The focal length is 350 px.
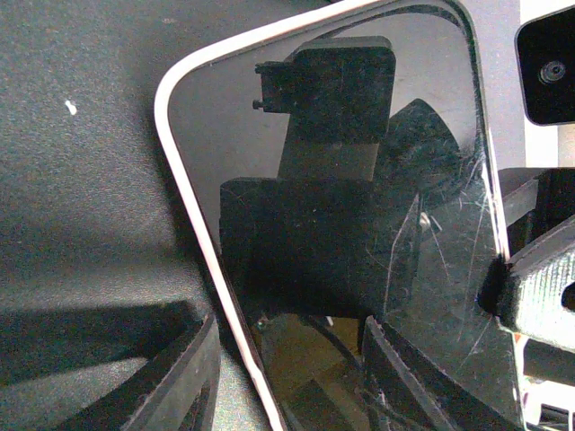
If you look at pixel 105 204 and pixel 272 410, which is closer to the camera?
pixel 105 204

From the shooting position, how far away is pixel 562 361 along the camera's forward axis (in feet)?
1.209

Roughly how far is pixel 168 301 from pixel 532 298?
9.1 cm

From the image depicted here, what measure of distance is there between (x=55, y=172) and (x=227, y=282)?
50 mm

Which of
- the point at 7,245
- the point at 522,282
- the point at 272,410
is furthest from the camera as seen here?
the point at 272,410

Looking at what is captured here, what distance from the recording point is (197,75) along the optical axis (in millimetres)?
92

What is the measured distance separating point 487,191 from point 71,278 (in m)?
0.106

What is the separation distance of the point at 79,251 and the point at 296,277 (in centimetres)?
5.7

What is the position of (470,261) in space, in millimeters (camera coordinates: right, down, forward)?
(52, 12, 99)

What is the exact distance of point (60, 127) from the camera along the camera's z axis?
0.071m

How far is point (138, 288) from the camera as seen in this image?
0.274ft

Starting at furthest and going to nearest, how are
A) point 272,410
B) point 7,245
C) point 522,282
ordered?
point 272,410, point 522,282, point 7,245

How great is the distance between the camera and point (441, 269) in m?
0.099

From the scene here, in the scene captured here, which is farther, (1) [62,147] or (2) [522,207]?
(2) [522,207]

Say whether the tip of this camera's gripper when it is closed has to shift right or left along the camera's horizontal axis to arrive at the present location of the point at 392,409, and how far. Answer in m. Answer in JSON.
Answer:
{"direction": "right", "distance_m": 0.021}

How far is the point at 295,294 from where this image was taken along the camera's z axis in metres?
0.106

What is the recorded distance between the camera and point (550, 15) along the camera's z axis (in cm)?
13.0

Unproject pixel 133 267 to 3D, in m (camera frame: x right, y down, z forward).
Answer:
(-0.036, 0.011, 0.083)

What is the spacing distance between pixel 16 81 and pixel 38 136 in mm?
10

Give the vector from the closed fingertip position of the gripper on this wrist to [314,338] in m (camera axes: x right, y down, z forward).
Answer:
(0.007, 0.004, 0.014)

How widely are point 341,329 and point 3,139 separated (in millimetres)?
97

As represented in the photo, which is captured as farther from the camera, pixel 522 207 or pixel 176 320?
pixel 522 207

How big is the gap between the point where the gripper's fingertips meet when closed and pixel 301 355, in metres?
0.018

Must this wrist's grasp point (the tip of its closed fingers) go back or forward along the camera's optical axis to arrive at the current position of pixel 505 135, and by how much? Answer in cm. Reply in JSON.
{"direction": "forward", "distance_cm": 35.2}

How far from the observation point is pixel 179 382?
6.5cm

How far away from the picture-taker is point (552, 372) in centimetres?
37.8

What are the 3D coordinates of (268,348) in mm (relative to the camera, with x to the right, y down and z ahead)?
(-6, 40, 107)
